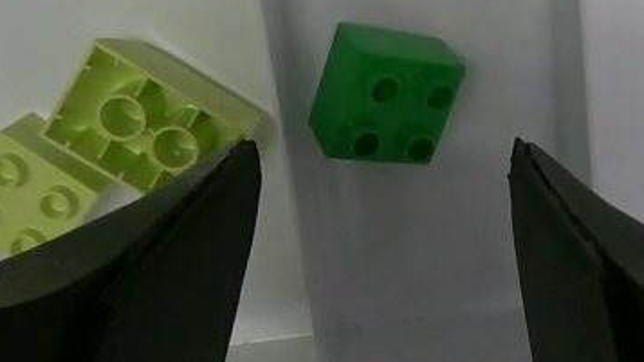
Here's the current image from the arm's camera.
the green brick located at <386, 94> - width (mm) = 36
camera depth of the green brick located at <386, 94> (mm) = 187
